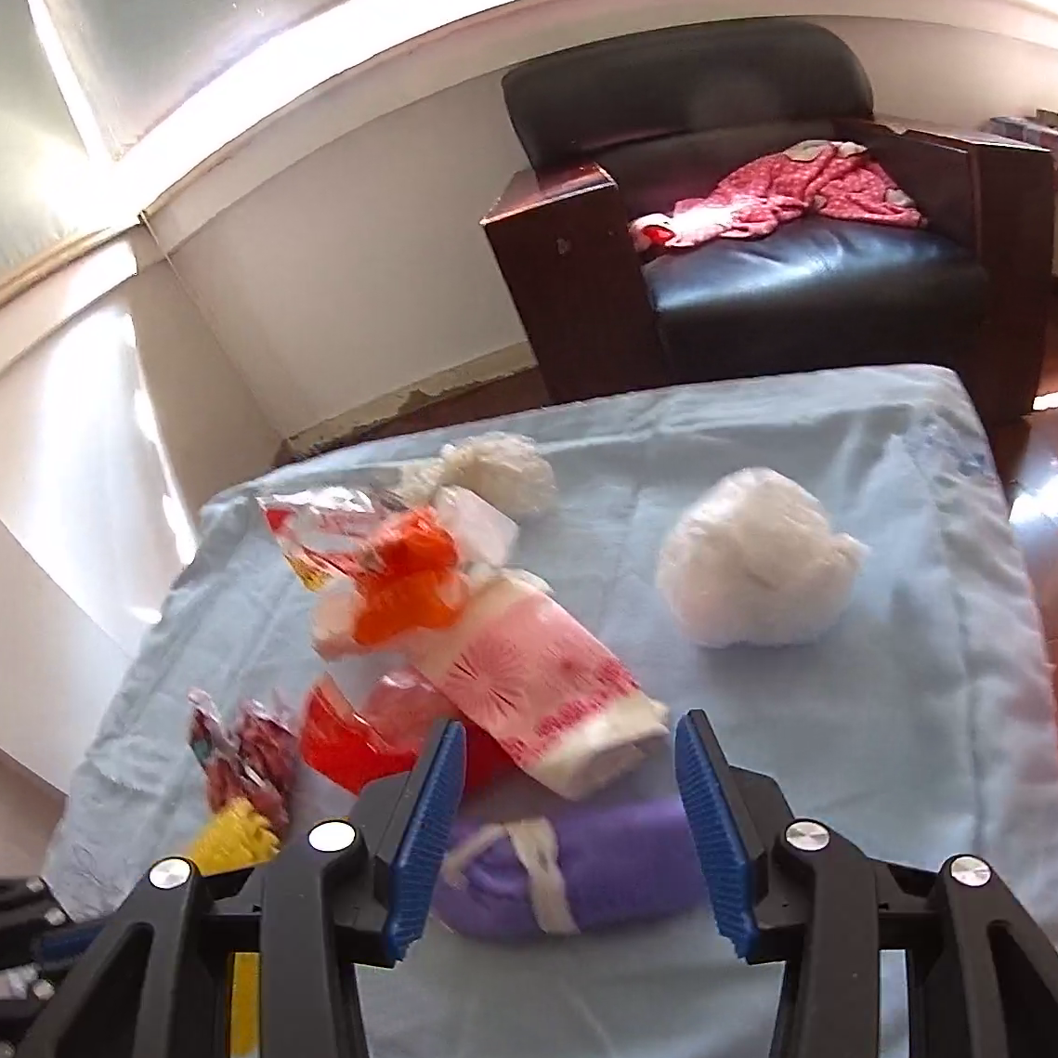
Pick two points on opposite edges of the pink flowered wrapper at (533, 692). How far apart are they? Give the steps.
Actual span ~ 4.3 cm
Edges: (492, 735), (590, 634)
Span in the image = sqrt((590 - 492)**2 + (735 - 634)**2) = 141 px
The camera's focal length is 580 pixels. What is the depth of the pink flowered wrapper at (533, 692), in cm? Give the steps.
Distance from the camera = focal length * actual span / span in the image = 580 * 4.3 / 141 = 17.7 cm
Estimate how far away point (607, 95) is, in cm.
85.6
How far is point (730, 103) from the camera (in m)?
0.849
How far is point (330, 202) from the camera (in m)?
1.110
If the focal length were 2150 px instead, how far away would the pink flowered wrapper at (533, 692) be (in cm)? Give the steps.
Distance from the camera = focal length * actual span / span in the image = 2150 * 4.3 / 141 = 65.6 cm
